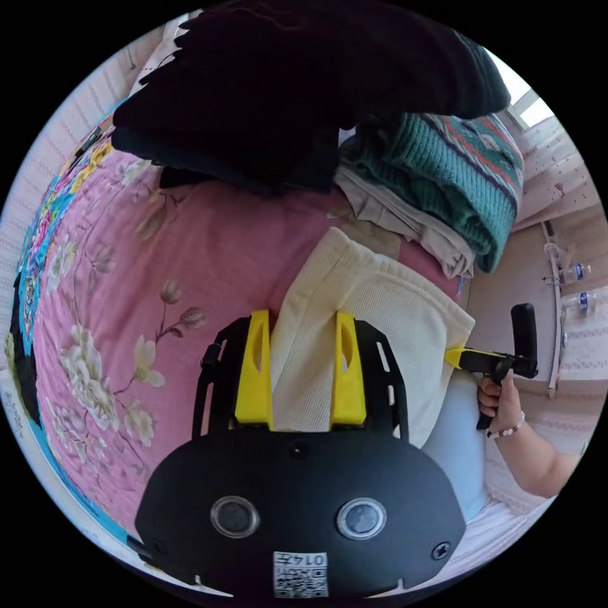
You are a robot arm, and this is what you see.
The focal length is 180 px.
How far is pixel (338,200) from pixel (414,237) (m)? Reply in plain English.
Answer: As the crow flies, pixel (338,200) to pixel (414,237) is 0.129 m.
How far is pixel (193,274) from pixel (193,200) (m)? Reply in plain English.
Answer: Taking depth into account, pixel (193,274) and pixel (193,200) are 0.129 m apart.
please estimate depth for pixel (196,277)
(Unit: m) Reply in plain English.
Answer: From the look of it, pixel (196,277) is 0.204 m from the camera.
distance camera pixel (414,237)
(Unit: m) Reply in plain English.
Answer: In camera coordinates, pixel (414,237) has a depth of 0.228 m.
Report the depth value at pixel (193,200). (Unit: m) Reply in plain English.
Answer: The distance between the lens and pixel (193,200) is 0.214 m.
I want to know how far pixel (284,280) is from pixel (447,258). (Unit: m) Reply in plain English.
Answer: Going straight from pixel (284,280) to pixel (447,258) covers 0.247 m.
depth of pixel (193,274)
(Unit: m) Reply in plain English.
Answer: Looking through the camera, pixel (193,274) is about 0.204 m away.
